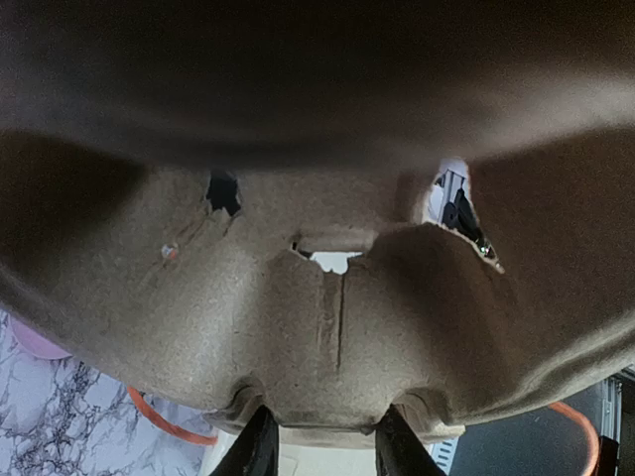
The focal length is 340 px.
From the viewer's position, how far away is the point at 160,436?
34.7 centimetres

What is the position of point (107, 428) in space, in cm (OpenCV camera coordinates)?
(-28.5, 24.3, 33.2)

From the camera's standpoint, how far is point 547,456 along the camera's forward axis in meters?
0.412

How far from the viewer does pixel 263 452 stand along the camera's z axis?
0.072m

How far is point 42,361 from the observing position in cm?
35.0

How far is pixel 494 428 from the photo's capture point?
0.434 metres

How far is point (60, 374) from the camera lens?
35.0 centimetres

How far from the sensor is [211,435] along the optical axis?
364 millimetres

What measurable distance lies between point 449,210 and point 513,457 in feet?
1.654

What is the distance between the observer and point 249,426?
3.05 inches

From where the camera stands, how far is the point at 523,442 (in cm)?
42.4

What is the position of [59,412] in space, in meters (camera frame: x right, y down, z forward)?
(-0.364, 0.230, 0.321)

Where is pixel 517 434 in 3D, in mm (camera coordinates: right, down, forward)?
(322, 316, 431)
